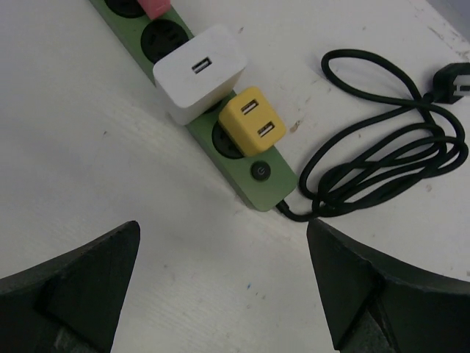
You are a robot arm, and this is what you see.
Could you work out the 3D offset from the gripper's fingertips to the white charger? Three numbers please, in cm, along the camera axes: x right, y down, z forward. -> (-1.7, -8.5, 2.0)
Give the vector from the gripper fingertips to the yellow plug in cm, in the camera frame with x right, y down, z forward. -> (1.4, -6.4, 3.7)
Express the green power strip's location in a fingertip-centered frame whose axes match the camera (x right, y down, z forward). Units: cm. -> (2.6, -1.1, 8.7)
